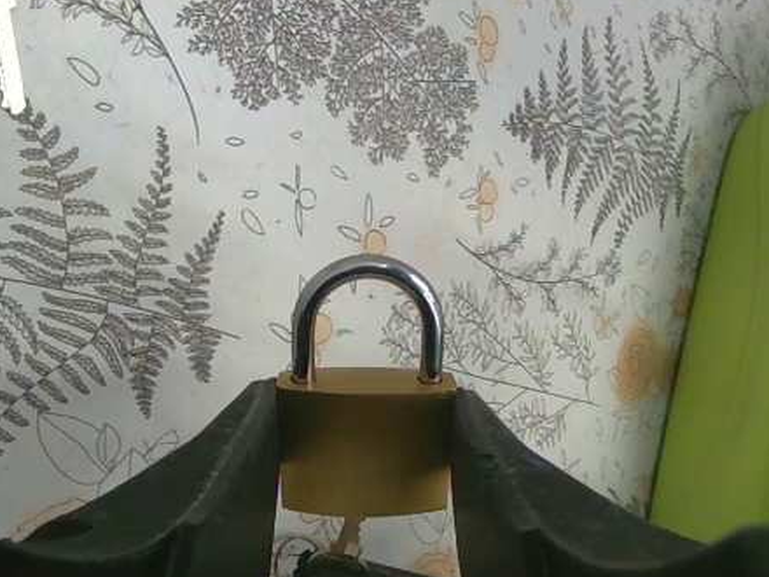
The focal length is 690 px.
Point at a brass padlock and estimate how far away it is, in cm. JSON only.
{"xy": [364, 434], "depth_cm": 14.0}
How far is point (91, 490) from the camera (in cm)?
18.1
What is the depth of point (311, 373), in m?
0.147
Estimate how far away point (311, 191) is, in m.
0.215
